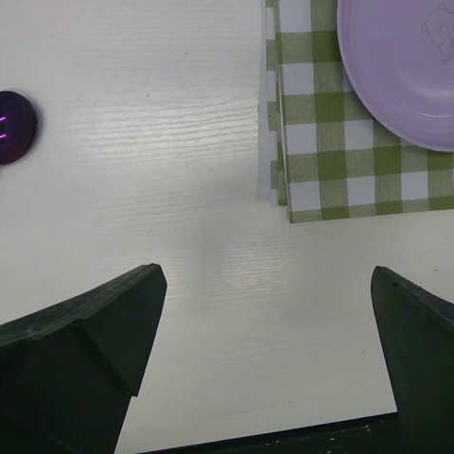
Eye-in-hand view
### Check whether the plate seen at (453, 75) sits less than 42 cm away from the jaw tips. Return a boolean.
True

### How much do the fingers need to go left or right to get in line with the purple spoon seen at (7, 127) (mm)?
The left/right displacement of the purple spoon seen at (7, 127) relative to the tool tip is 191 mm left.

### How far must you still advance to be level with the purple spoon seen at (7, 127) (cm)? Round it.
Looking down the gripper's axis, the fingertips are behind the purple spoon seen at (7, 127) by 14 cm.

